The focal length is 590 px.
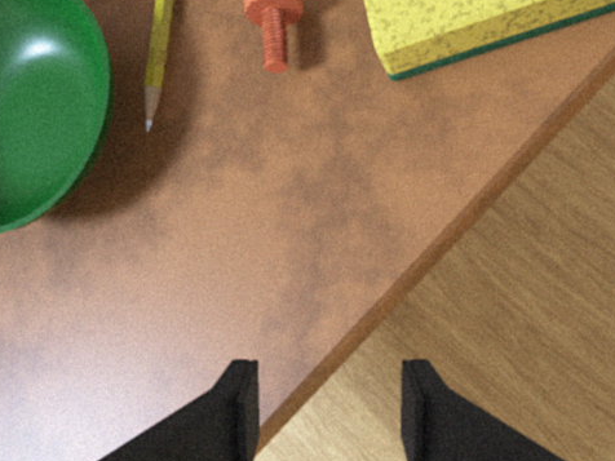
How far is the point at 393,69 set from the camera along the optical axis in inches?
8.83

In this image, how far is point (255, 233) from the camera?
24.5 centimetres

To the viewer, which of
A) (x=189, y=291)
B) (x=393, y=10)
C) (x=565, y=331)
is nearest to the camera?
(x=393, y=10)

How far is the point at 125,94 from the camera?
28.0 cm

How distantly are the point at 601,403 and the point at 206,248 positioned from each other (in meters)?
0.69

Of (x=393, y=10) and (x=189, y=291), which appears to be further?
(x=189, y=291)

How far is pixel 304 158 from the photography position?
244 millimetres

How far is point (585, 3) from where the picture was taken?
0.20 metres

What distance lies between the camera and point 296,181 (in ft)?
0.80

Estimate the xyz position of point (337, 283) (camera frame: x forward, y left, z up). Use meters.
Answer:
(0.230, -0.012, -0.021)

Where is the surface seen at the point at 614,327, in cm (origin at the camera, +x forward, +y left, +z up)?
(76.2, -40.3, -12.7)

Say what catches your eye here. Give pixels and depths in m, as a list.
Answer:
- pencil (162, 26): 0.271 m
- bolt (274, 14): 0.242 m
- bowl (8, 107): 0.299 m

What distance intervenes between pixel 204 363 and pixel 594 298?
684mm

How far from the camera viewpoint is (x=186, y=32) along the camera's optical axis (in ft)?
0.90

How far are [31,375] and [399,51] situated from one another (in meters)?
0.21

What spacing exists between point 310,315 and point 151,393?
0.255ft

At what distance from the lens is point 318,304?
23.1 centimetres
